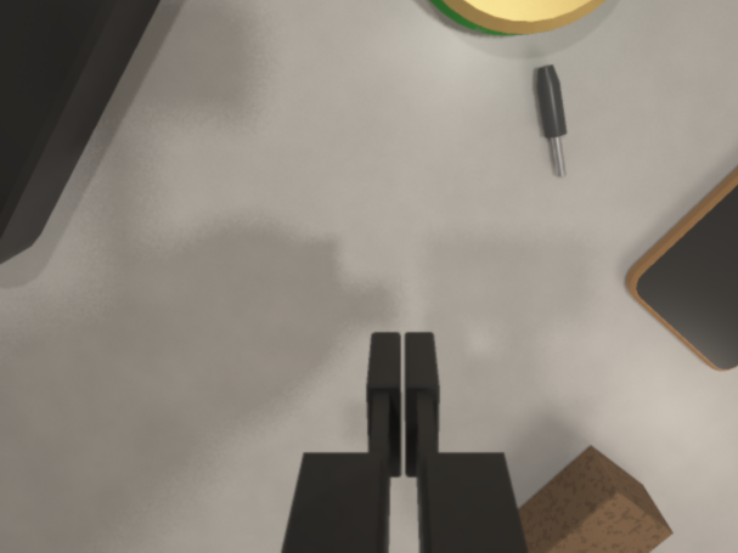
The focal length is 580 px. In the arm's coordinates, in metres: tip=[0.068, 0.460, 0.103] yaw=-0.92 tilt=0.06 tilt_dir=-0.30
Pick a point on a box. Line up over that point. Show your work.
Box: at (592, 511)
Going straight down, the gripper lands at: (386, 225)
Gap right in the image ≈ 0.094 m
Gap up in the image ≈ -0.133 m
Image right, in the arm's axes = (cos(yaw), sin(yaw)) = (cos(-0.92), sin(-0.92)) = (0.606, -0.796)
Image up, in the arm's axes = (-sin(yaw), cos(yaw)) = (0.796, 0.606)
Move = gap right × image right + gap up × image up = 0.094 × (0.606, -0.796) + (-0.133) × (0.796, 0.606) = (-0.049, -0.155) m
Goal = tip + move = (0.068, 0.460) + (-0.049, -0.155) = (0.019, 0.305) m
Distance to move = √((-0.049)² + (-0.155)²) = 0.163 m
Already lined up (within 0.02 m)? 0.163 ≥ 0.02, so no
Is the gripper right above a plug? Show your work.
Plug: at (552, 113)
Going straight down, the gripper lands at: (386, 225)
Gap right in the image ≈ 0.068 m
Gap up in the image ≈ 0.048 m
Image right, in the arm's axes = (cos(yaw), sin(yaw)) = (cos(-0.92), sin(-0.92)) = (0.606, -0.796)
Image up, in the arm's axes = (-sin(yaw), cos(yaw)) = (0.796, 0.606)
Move = gap right × image right + gap up × image up = 0.068 × (0.606, -0.796) + 0.048 × (0.796, 0.606) = (0.079, -0.025) m
Goal = tip + move = (0.068, 0.460) + (0.079, -0.025) = (0.147, 0.435) m
Distance to move = √(0.079² + (-0.025)²) = 0.083 m
Lined up (within 0.02 m)? 0.083 ≥ 0.02, so no
